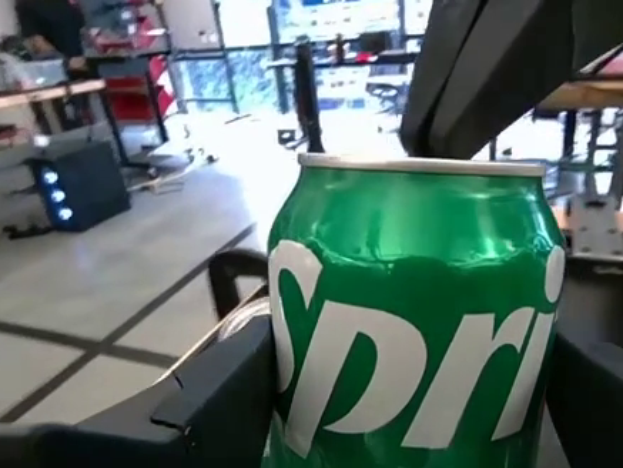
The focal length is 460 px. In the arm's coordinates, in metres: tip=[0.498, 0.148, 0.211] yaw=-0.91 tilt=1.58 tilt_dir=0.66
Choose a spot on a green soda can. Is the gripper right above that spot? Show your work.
Green soda can: at (414, 328)
Where the gripper would land: (410, 341)
Error right in the picture ≈ -0.001 m
Error up in the picture ≈ -0.028 m (measured parallel to the ground, though from here the point appears above the landing spot)
Picture right, in the arm's axes = (cos(yaw), sin(yaw)) = (cos(-0.91), sin(-0.91)) = (0.614, -0.790)
Picture up, in the arm's axes = (-sin(yaw), cos(yaw)) = (0.790, 0.614)
Move = error right × picture right + error up × picture up = -0.001 × (0.614, -0.790) + (-0.028) × (0.790, 0.614) = (-0.023, -0.016) m
New position = tip + move = (0.498, 0.148) + (-0.023, -0.016) = (0.475, 0.132) m
Distance to move = √((-0.023)² + (-0.016)²) = 0.028 m
Lined up (within 0.02 m)? 0.028 ≥ 0.02, so no
